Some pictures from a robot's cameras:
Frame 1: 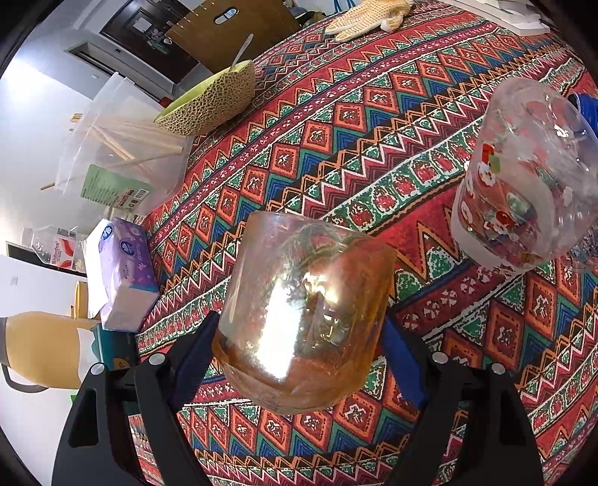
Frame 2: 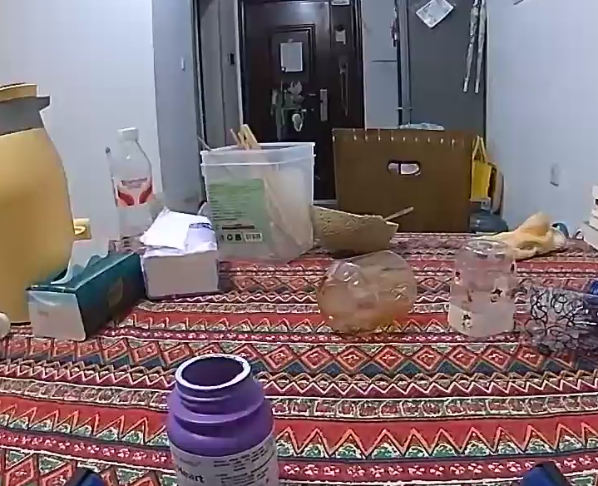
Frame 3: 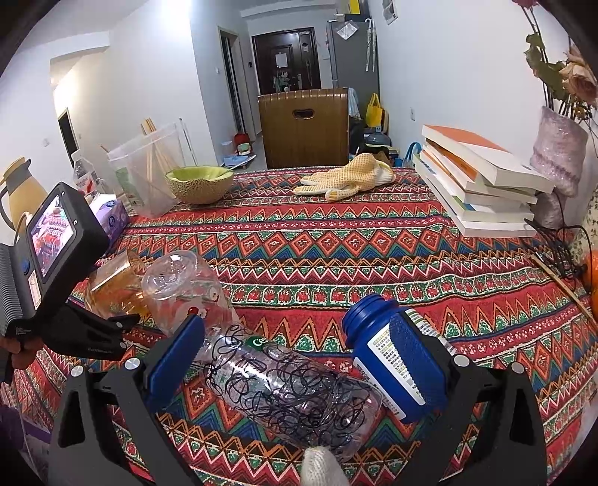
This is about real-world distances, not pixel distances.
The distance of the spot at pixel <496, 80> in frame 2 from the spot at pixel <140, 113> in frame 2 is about 211.4 centimetres.
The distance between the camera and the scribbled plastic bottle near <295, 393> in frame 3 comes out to 11.2 centimetres.
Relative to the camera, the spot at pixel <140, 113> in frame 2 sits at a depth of 286.0 centimetres.
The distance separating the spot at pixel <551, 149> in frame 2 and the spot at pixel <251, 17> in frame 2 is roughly 364.0 centimetres.
